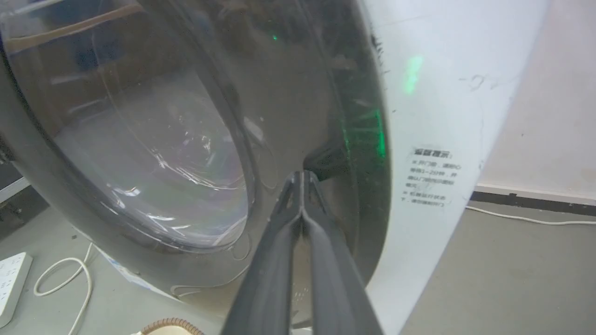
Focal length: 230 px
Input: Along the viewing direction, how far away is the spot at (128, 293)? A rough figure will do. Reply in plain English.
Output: 0.58 metres or so.
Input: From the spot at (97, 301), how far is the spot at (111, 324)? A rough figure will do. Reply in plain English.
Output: It's about 0.09 metres.
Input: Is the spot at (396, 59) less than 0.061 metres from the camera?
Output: nope
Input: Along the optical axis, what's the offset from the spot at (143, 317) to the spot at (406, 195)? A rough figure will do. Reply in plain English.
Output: Looks like -0.36 metres.
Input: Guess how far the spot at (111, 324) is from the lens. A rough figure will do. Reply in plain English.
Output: The spot at (111, 324) sits about 0.52 metres away.
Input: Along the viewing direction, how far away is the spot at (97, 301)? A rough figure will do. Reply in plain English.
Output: About 0.56 metres.
